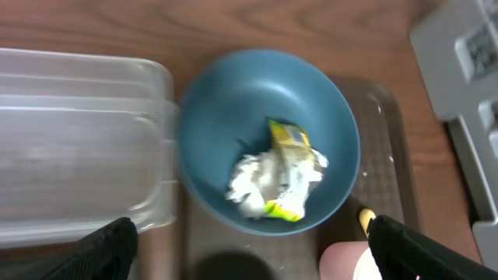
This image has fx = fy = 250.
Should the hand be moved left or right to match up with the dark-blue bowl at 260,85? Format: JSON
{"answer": "right"}
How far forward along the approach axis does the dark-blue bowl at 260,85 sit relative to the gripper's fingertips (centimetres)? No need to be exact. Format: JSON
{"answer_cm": 25}
